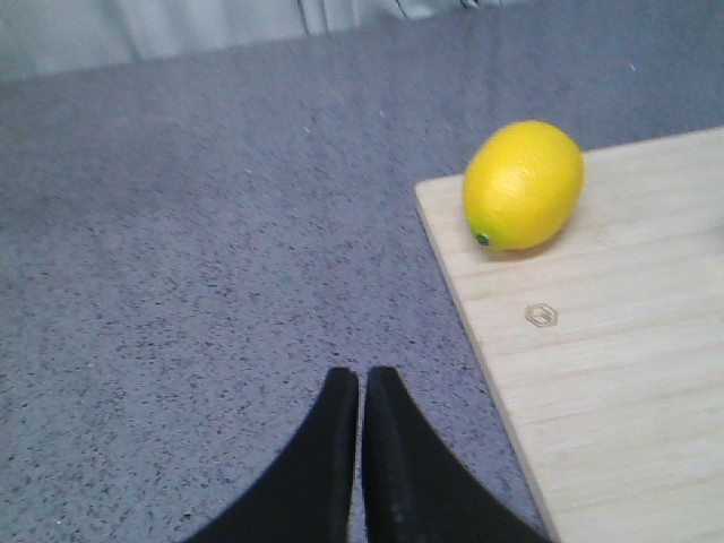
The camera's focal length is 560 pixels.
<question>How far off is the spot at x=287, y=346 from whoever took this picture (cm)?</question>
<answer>33.6 cm</answer>
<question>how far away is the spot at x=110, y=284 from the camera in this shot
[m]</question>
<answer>0.390 m</answer>
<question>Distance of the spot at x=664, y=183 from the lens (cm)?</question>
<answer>38.7 cm</answer>
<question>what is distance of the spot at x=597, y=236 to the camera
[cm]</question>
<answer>35.5 cm</answer>
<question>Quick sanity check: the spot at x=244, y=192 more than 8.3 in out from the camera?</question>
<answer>yes</answer>
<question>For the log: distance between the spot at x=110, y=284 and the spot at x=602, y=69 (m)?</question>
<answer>0.480 m</answer>
